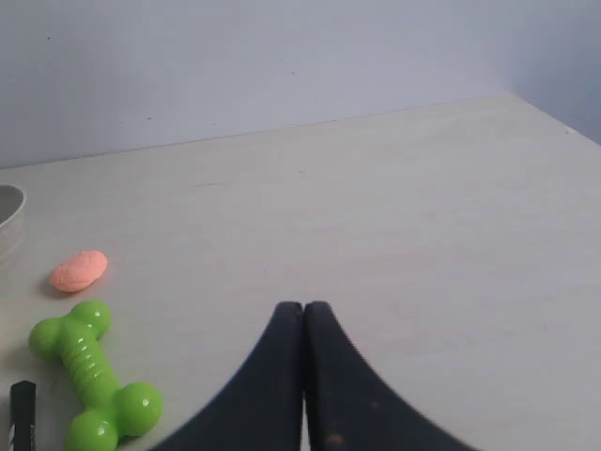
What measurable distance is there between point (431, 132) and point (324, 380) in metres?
0.60

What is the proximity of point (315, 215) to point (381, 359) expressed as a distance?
19.9 cm

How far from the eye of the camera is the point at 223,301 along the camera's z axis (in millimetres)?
398

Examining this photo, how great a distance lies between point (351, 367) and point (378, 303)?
300 mm

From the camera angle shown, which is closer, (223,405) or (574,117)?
(223,405)

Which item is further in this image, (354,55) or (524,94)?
(524,94)

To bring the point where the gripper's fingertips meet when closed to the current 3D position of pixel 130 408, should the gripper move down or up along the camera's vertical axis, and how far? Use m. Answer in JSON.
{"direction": "down", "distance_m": 0.090}

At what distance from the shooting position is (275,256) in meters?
0.44

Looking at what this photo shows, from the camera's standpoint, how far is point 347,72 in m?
0.68

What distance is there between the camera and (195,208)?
537 millimetres

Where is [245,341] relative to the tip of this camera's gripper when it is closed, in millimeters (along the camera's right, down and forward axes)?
(-43, 69, 236)

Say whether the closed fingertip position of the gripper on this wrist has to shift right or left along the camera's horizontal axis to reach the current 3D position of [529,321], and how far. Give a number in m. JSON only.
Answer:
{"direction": "right", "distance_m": 0.168}

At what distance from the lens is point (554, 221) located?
44.3 centimetres

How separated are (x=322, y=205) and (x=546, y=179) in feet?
0.80

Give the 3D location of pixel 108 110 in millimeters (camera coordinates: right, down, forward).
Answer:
(-272, -139, 666)

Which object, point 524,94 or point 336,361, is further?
point 524,94

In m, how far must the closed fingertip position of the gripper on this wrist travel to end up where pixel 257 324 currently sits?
0.26

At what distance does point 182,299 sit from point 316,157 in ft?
0.94

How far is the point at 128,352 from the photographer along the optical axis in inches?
14.11

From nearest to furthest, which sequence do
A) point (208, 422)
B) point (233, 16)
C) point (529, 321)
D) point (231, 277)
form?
point (208, 422) → point (529, 321) → point (231, 277) → point (233, 16)

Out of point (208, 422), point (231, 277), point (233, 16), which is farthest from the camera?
point (233, 16)

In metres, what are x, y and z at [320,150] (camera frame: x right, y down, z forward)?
(0.030, -0.078, 0.635)

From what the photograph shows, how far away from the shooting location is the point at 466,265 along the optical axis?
0.40 m

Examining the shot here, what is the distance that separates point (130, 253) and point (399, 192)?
0.29 metres

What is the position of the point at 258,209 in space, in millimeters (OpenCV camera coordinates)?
(-45, 2, 520)

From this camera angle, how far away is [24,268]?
465mm

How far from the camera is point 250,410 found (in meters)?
0.07
